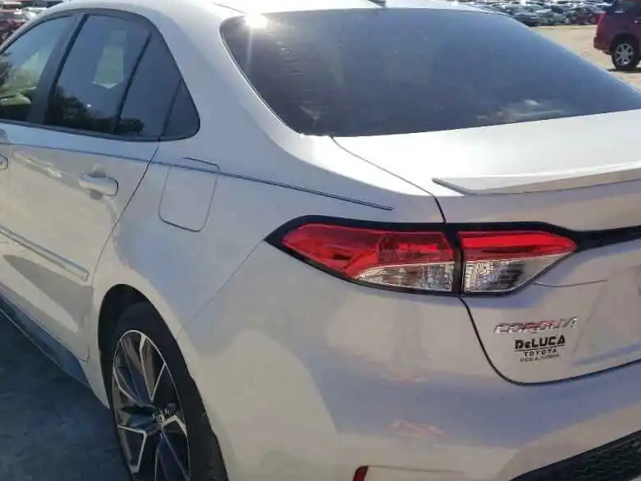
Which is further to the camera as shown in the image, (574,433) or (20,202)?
(20,202)

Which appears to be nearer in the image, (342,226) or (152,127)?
(342,226)

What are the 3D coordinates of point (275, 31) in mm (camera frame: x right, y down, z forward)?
(-137, -640, 2824)

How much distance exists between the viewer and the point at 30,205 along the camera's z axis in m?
3.56

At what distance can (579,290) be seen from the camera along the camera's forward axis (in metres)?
2.05

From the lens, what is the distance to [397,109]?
256cm

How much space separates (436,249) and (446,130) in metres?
0.59

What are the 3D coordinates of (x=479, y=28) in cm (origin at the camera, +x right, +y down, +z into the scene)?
(57, -76, 326)

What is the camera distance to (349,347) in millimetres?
2021

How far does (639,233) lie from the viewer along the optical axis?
215 centimetres

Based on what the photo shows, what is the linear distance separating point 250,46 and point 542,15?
5874cm

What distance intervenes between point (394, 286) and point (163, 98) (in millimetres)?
1193

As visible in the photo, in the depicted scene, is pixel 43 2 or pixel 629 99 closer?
pixel 629 99

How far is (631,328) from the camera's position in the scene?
2165mm

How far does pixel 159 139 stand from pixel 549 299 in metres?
1.32

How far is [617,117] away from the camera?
107 inches

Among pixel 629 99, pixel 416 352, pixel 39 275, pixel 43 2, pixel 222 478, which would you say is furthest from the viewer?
pixel 43 2

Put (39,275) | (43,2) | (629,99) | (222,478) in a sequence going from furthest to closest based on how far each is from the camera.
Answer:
(43,2) > (39,275) > (629,99) > (222,478)

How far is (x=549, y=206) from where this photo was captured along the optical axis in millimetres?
2014

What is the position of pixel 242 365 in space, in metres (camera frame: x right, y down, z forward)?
(-0.19, 0.31, 2.23)

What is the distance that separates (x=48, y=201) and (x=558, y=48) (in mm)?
1956

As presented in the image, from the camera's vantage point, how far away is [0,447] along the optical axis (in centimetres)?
348

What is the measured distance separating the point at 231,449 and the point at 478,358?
73 centimetres
